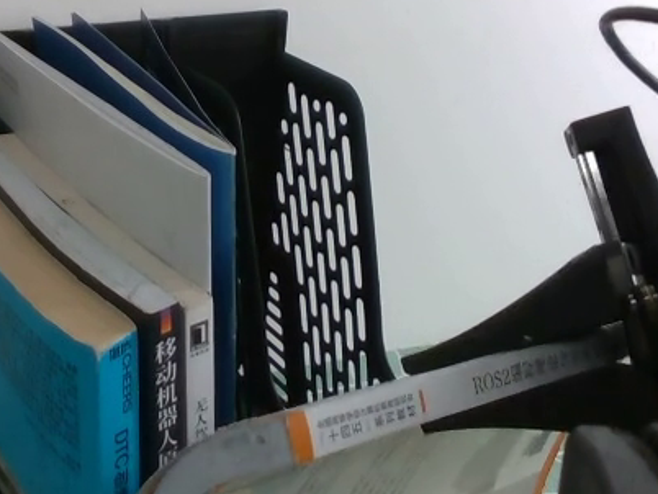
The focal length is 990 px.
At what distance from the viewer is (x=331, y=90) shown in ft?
1.934

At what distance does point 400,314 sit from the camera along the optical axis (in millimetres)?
807

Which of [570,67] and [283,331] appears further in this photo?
[570,67]

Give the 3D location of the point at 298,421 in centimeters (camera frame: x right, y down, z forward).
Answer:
(-0.9, 5.1, 29.3)

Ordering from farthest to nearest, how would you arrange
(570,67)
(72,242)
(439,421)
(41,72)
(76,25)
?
(570,67) → (76,25) → (41,72) → (72,242) → (439,421)

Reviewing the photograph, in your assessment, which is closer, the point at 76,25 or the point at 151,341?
the point at 151,341

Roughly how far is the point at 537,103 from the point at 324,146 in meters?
0.242

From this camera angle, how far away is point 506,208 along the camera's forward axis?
0.815m

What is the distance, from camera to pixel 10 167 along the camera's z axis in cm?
44.6

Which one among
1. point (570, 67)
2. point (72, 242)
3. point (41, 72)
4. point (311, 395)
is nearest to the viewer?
point (72, 242)

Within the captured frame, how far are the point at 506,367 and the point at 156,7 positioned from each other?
0.349m

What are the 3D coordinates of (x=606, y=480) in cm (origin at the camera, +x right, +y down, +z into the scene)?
(2.8, 2.3, 10.2)

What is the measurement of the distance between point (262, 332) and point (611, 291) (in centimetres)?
32.6

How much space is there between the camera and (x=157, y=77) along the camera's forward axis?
0.563 metres

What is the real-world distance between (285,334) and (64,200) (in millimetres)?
273

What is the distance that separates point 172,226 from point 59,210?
0.224 feet

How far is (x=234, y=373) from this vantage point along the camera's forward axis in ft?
1.331

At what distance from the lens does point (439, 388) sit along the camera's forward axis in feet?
1.026

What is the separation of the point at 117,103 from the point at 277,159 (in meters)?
0.222

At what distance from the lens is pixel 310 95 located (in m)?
0.605

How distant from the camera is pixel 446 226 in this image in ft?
2.586

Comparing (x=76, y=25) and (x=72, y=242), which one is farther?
(x=76, y=25)

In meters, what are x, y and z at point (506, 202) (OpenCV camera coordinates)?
(0.142, -0.036, 0.812)
